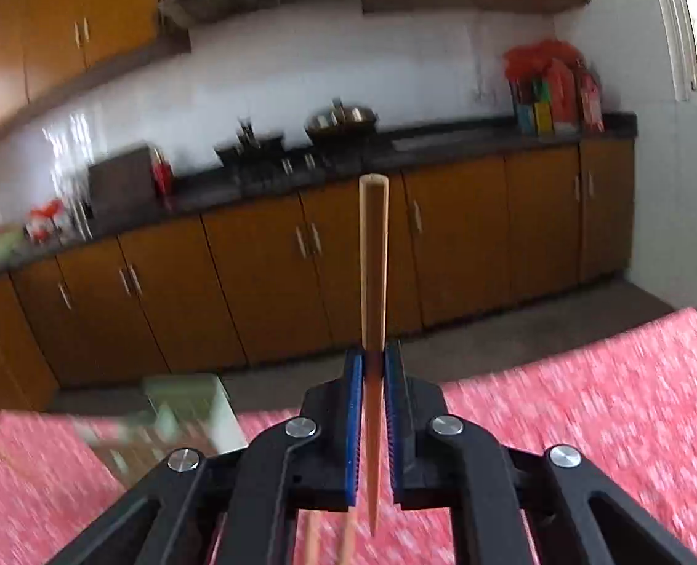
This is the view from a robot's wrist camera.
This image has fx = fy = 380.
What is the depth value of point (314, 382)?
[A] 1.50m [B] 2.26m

[A] 1.50m

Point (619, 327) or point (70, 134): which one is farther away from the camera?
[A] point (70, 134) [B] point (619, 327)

[A] point (70, 134)

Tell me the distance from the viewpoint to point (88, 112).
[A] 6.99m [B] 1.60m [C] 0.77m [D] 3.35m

[B] 1.60m

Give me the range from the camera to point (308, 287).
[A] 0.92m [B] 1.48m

[B] 1.48m

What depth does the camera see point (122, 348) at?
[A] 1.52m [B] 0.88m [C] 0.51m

[A] 1.52m

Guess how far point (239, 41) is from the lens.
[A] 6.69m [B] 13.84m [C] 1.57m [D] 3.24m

[C] 1.57m

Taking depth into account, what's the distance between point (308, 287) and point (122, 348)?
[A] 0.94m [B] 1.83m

[A] 0.94m

